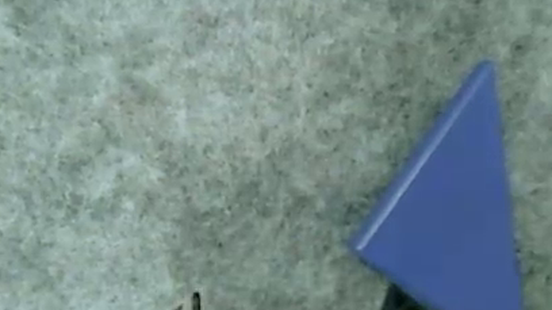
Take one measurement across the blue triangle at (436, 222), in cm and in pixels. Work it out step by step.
True span ≈ 3.3 cm
Endpoints: (357, 232), (512, 214)
Span in the image = √((512 - 357)² + (232 - 214)²) = 156 px
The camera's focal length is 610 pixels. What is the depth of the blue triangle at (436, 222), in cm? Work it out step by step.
Distance = focal length · true span / span in the image = 610 · 3.3 / 156 = 12.9 cm
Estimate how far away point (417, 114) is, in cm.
13.6
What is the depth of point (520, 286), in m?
0.13
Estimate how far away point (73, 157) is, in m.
0.13
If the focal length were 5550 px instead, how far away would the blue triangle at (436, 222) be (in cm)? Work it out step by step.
Distance = focal length · true span / span in the image = 5550 · 3.3 / 156 = 117.4 cm
